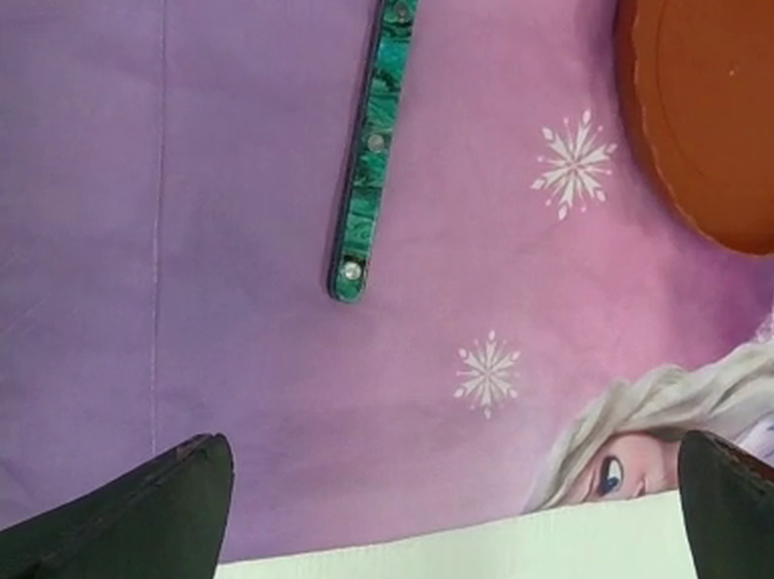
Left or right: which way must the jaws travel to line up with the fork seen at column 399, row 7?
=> left
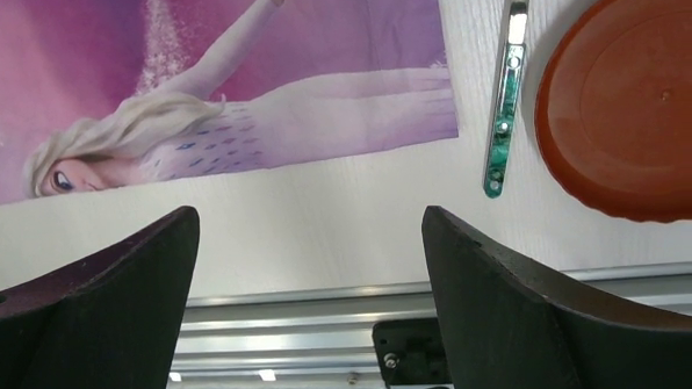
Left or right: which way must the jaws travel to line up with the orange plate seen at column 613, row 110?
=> right
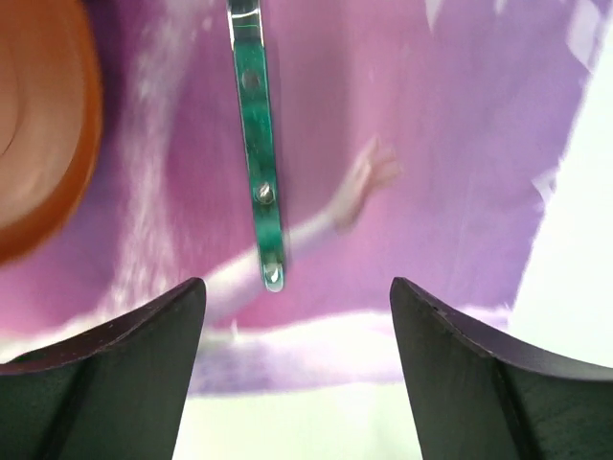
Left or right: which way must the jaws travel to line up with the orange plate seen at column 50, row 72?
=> left
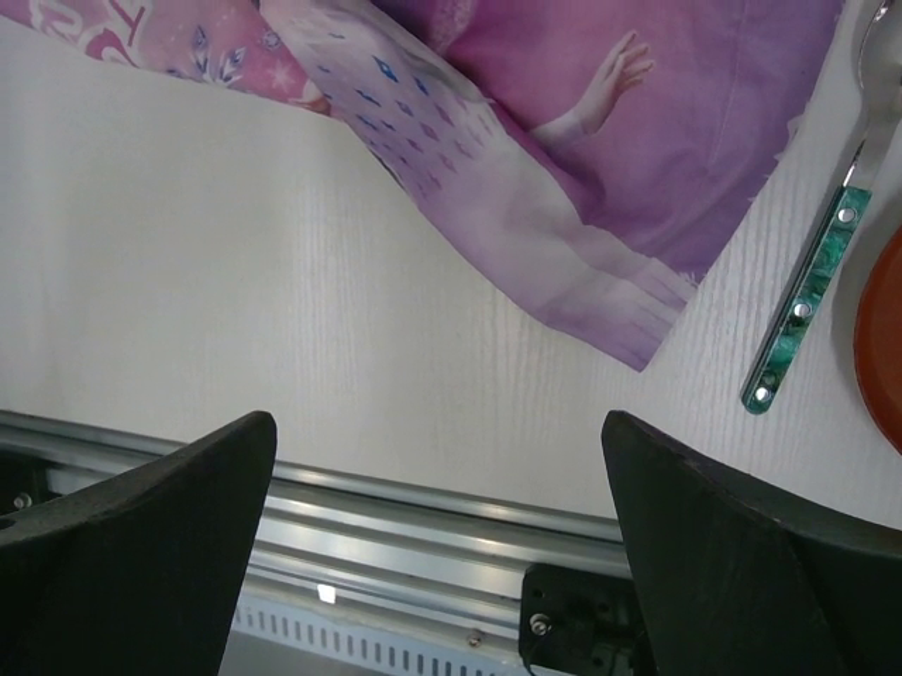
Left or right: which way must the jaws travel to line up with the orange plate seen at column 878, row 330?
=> right
